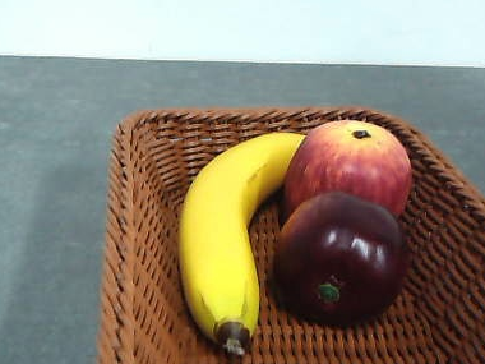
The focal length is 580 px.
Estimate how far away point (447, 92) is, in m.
0.624
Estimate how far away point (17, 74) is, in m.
0.644
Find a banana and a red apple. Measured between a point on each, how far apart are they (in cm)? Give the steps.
Banana: pixel (217, 266), depth ≈ 27.2 cm
Red apple: pixel (354, 157), depth ≈ 31.4 cm
Offset across the image ≈ 9.7 cm
Depth offset = 31.4 − 27.2 = 4.2 cm
Total distance = √(offset across the image² + depth offset²) = √(9.7² + 4.2²) = 10.6 cm
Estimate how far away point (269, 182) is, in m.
0.362
